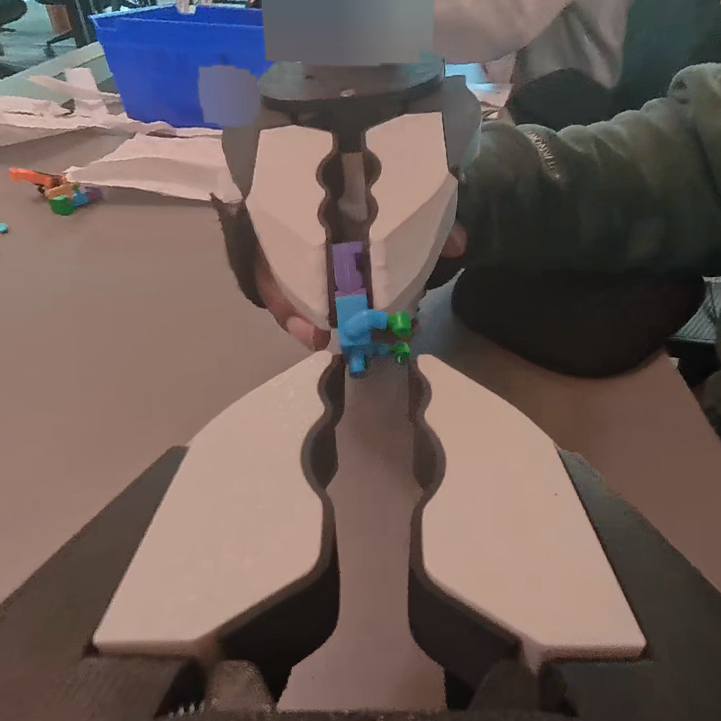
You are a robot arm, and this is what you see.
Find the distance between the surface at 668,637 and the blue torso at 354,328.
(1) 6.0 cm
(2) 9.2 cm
2
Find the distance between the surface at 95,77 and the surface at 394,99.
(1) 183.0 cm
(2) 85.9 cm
2
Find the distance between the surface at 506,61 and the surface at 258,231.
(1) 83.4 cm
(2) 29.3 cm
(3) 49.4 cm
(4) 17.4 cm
1
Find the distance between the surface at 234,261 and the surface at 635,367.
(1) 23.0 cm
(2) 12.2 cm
1
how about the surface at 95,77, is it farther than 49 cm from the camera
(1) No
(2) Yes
2
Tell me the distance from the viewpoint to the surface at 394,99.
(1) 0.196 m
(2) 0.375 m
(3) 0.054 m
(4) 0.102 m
1
